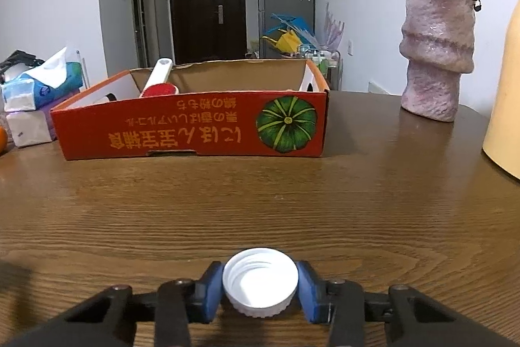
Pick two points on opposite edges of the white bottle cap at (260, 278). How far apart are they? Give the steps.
Physical span ≈ 3.5 cm
Edges: (260, 248), (260, 317)
Apparent span = 317 - 248 = 69 px
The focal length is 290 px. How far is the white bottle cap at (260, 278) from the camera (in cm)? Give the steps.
Distance from the camera = focal length * physical span / apparent span = 290 * 3.5 / 69 = 14.7 cm
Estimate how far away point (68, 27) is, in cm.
191.3
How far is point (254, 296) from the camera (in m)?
0.135
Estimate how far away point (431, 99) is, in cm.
39.9
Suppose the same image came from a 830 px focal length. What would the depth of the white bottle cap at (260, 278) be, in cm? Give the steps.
Distance from the camera = focal length * physical span / apparent span = 830 * 3.5 / 69 = 42.1 cm
